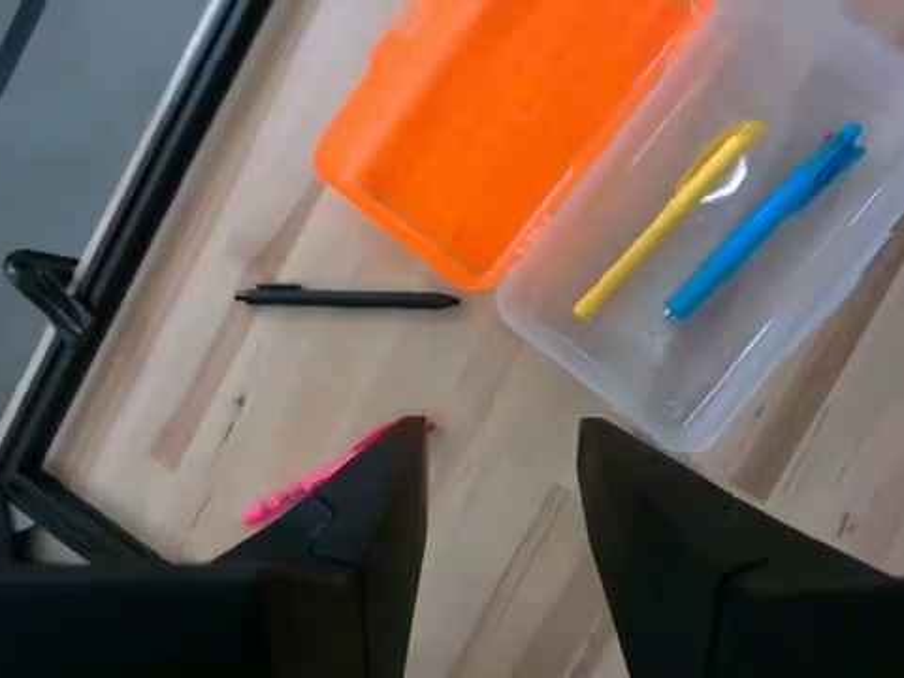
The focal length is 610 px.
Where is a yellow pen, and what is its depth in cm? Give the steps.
Position in the image: (665, 223)
Opposite edges: (574, 311), (753, 120)
Size in pixels = sqrt((753 - 574)^2 + (311 - 120)^2) = 262 px
Physical size ≈ 14.0 cm
Depth = focal length * physical size / size in pixels = 610 * 14.0 / 262 = 32.6 cm
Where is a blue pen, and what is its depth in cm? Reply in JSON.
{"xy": [765, 219], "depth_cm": 31.7}
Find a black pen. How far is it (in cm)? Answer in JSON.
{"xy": [349, 296], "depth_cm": 36.8}
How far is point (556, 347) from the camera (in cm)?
34.7
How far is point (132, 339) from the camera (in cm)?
40.3
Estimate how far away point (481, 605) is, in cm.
34.4
